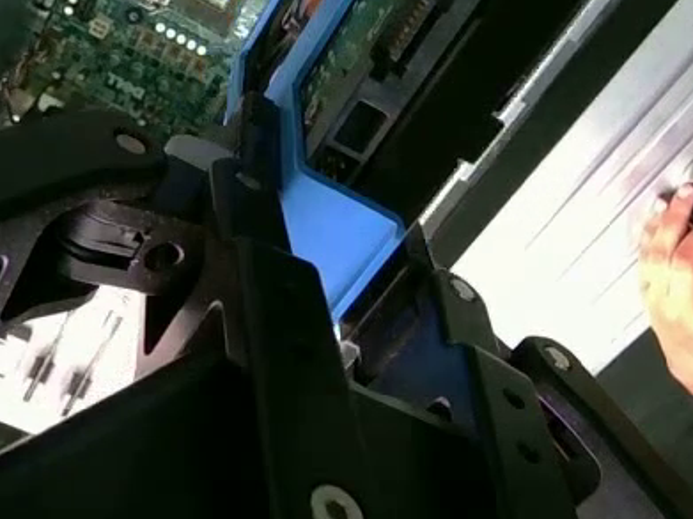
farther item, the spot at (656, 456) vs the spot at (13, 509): The spot at (656, 456).
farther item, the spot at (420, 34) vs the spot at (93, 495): The spot at (420, 34).
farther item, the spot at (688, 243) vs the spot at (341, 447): The spot at (688, 243).
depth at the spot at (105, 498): 6.3 centimetres.
